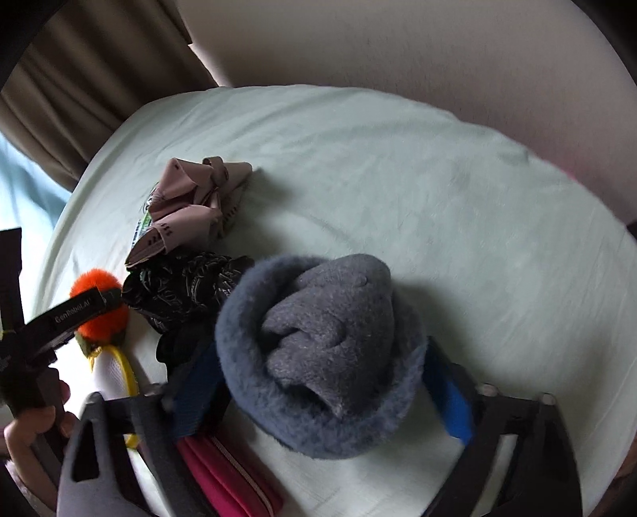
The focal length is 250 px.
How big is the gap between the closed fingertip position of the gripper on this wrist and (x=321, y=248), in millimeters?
56

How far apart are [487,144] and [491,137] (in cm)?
1.4

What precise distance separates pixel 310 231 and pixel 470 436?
14.5 cm

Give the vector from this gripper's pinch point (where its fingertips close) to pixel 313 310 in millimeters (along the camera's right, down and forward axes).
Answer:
(-2, -24, -54)

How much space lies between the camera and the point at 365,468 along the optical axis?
100mm

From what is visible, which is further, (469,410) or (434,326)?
(434,326)

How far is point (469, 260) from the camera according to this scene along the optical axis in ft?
0.406

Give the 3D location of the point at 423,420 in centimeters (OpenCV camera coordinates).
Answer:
(5.5, 7.8, 10.1)

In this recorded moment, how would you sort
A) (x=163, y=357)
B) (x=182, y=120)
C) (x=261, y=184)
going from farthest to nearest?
(x=182, y=120)
(x=261, y=184)
(x=163, y=357)

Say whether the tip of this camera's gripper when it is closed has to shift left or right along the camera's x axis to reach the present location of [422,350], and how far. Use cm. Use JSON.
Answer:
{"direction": "right", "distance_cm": 3.8}

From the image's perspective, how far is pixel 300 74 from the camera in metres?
0.413

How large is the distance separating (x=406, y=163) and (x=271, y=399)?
17.1cm

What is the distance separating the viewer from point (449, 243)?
5.18 inches

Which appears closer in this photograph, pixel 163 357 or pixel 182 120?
pixel 163 357

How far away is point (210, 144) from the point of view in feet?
0.800

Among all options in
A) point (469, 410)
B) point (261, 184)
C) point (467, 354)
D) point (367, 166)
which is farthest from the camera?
point (261, 184)

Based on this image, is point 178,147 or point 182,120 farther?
point 182,120

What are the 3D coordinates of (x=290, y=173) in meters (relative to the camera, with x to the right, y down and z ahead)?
(-0.022, -0.079, 0.188)

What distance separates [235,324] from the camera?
0.258 ft

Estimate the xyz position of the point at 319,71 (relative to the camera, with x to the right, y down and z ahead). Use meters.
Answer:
(0.003, -0.414, 0.380)

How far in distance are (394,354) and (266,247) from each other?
11.6 centimetres

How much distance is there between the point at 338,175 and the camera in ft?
0.568

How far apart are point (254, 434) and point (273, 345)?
0.092m

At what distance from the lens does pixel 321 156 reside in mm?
185

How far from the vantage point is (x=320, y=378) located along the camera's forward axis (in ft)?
0.213

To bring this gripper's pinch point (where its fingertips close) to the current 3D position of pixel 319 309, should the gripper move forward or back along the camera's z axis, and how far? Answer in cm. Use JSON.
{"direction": "back", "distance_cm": 5.4}
